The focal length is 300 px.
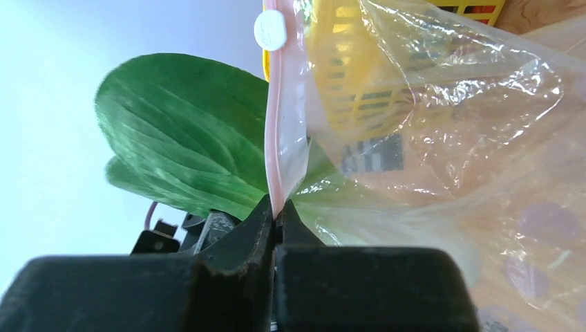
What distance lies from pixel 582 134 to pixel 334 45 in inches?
9.26

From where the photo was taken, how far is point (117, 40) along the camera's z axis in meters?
0.668

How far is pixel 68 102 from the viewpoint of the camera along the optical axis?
2.273 ft

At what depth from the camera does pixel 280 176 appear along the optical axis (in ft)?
0.436

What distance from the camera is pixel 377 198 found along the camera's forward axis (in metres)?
0.333

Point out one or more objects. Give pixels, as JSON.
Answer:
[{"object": "zipper", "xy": [273, 138]}]

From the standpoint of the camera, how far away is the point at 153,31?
2.231 feet

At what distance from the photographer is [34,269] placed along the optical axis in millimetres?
33

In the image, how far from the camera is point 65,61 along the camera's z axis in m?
0.658

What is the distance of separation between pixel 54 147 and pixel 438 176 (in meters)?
0.842

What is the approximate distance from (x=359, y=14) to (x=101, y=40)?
2.022ft

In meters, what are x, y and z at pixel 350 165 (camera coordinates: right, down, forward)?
(0.071, 0.002, 0.349)

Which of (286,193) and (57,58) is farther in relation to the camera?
(57,58)

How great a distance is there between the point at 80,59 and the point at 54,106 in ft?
0.427

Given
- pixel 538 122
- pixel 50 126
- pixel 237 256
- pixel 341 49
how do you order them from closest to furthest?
pixel 237 256, pixel 538 122, pixel 341 49, pixel 50 126

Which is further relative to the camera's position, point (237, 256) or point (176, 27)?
point (176, 27)

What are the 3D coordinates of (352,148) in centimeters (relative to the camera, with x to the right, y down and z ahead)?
(7.3, -1.9, 34.9)

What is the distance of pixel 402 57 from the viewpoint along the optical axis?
315 millimetres
